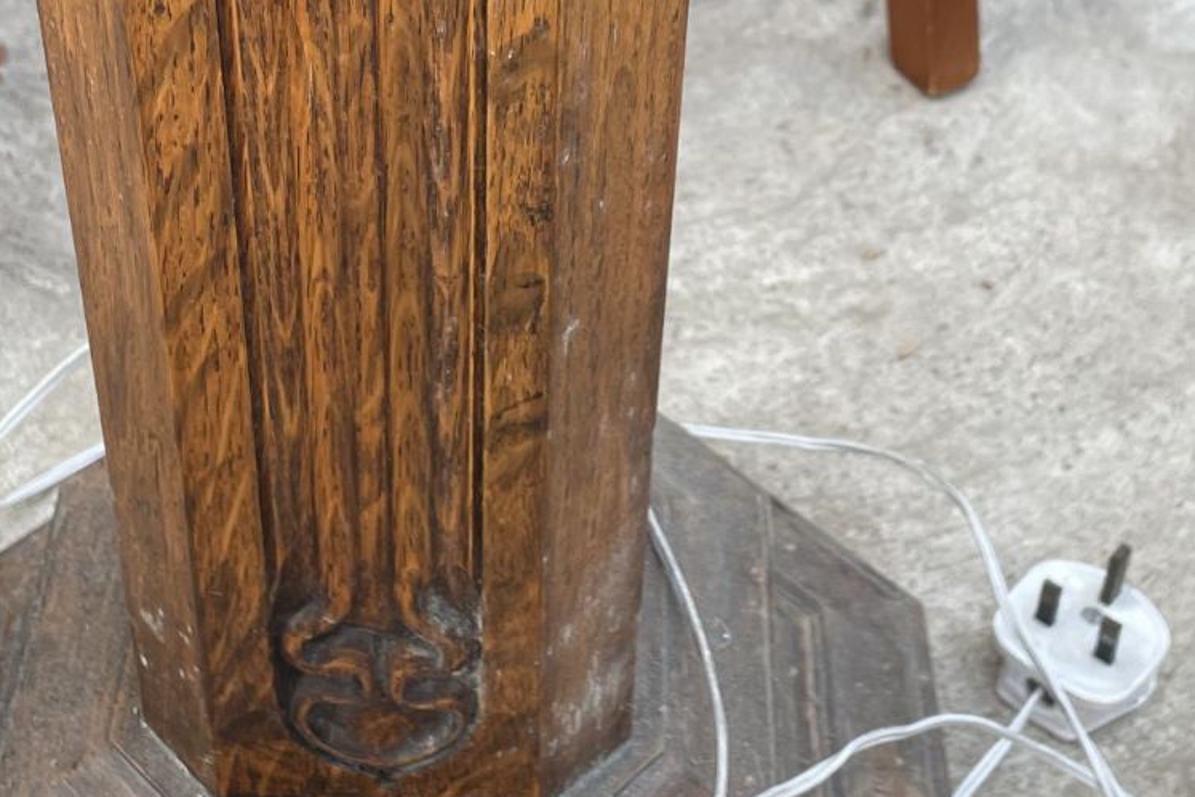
Between the surface at (418,279) and the white uk mains plug at (1080,642), the distance is 343mm.
Seen from the camera, the surface at (363,604) lies at a depth of 760mm.
In camera coordinates, the surface at (418,279) has a depth of 706mm.
